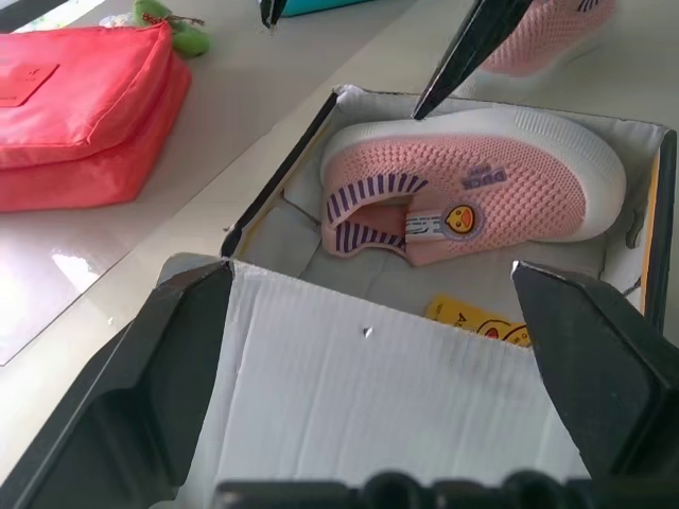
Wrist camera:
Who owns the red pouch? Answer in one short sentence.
I can't tell from the photo who owns it.
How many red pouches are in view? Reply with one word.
One
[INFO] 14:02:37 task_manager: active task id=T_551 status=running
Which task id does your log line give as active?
T_551
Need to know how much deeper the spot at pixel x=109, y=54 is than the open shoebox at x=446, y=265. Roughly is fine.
Roughly 10cm.
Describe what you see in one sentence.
A pink shoe with a white sole lies in an open cardboard box, with a red pouch and a small green object on the light surface to the left and another pink shoe partly visible at the top.
